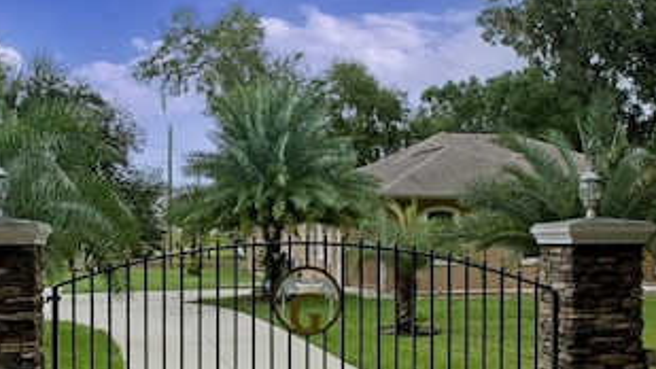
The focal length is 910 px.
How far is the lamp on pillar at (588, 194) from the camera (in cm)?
646.1
